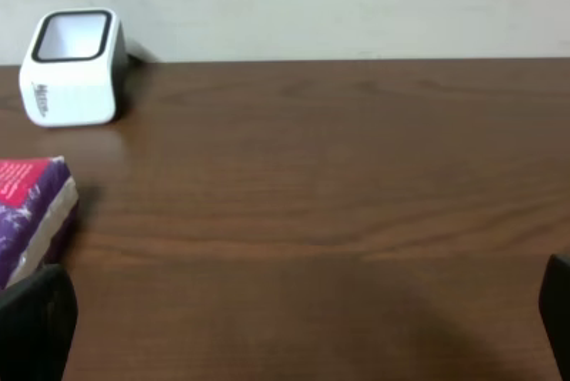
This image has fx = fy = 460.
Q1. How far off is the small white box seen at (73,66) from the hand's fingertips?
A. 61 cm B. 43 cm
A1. B.

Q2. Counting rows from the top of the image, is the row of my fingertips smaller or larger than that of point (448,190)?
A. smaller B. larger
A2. B.

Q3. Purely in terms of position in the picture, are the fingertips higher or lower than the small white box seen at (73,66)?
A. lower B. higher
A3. A.

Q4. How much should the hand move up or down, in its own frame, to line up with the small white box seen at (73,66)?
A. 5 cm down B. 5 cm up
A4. A.

